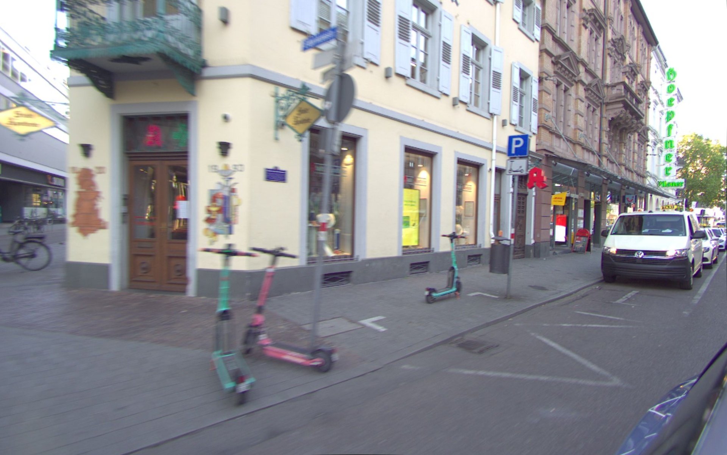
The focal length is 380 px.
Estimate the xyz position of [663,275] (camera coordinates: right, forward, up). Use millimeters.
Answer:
(7355, 9060, -1199)

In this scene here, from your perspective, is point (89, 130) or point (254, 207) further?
point (89, 130)

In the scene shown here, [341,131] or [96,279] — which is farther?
[96,279]

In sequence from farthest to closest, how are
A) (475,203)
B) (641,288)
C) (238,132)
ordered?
(475,203) → (641,288) → (238,132)

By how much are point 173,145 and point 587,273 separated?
1136cm

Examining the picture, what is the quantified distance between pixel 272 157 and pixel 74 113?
12.6 ft

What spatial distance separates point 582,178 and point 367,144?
13993 mm

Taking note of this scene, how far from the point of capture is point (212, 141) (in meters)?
6.36

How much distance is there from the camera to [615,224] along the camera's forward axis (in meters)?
10.7

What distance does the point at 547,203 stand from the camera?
1472 cm

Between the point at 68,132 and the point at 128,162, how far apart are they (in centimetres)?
123

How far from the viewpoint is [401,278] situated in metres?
8.67

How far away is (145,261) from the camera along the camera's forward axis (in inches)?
273

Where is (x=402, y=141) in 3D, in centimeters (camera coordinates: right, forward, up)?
(104, 894, 186)

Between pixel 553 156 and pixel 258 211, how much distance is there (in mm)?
12727

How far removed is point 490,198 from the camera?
12080mm

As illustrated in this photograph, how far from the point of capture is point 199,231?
6.45 meters

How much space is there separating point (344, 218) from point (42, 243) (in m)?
7.15

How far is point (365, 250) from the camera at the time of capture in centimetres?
819

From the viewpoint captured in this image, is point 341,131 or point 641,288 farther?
point 641,288

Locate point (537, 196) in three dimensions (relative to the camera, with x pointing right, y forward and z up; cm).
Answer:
(699, 1467, 100)

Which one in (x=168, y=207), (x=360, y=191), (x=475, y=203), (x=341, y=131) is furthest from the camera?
(x=475, y=203)

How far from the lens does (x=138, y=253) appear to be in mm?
6929
